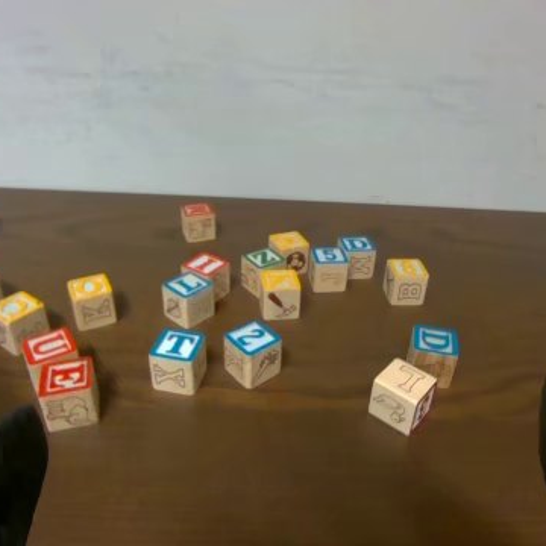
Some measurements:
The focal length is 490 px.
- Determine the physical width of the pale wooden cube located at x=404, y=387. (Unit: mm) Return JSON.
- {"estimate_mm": 37}
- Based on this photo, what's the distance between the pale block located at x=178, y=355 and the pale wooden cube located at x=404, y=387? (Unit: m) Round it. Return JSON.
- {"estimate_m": 0.14}
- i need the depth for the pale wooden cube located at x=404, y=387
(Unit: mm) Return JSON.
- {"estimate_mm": 305}
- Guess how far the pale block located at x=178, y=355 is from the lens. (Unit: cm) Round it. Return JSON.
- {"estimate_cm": 32}
